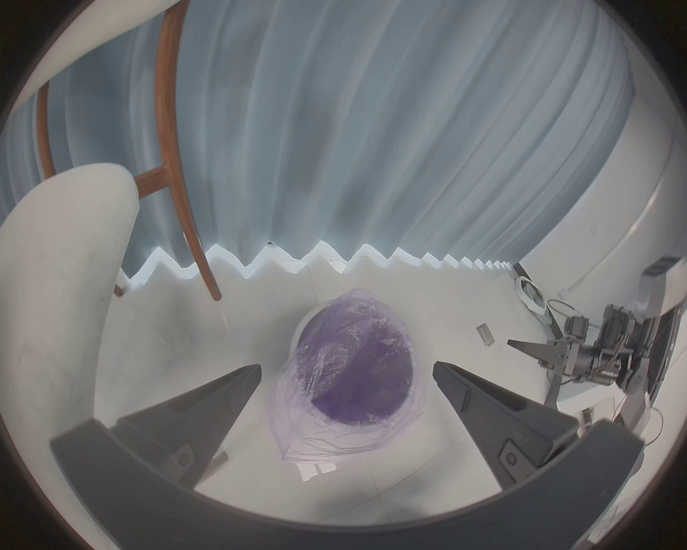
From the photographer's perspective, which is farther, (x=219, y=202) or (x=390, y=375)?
(x=219, y=202)

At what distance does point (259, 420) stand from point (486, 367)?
91.0 cm

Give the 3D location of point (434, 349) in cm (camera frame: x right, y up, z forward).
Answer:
(34.9, -28.1, 63.5)

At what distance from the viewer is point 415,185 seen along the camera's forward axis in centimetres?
58.8

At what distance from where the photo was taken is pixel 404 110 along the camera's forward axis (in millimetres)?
346

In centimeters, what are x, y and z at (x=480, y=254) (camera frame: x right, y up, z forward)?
(98.8, 15.5, 113.4)

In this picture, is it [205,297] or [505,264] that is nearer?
[205,297]

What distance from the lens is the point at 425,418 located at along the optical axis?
0.46 meters

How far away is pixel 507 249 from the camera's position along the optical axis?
1183mm

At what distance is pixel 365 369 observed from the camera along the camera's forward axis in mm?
314

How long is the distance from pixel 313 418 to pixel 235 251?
1.673ft

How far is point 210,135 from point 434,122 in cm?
52.0

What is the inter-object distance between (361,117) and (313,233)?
14.38 inches

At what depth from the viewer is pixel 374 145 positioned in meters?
0.44

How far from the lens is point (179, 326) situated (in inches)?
15.81

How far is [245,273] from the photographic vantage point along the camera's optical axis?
1.906 ft

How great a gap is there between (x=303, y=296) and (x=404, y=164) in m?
0.50

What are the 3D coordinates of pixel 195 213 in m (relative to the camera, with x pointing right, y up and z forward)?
(-0.410, 0.174, 0.415)

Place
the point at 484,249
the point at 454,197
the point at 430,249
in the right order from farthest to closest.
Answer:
the point at 484,249 → the point at 430,249 → the point at 454,197

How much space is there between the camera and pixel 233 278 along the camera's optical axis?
1.819 feet

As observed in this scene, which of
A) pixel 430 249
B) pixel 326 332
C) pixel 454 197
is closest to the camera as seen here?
pixel 326 332

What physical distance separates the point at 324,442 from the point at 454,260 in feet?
4.16

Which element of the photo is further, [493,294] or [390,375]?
[493,294]
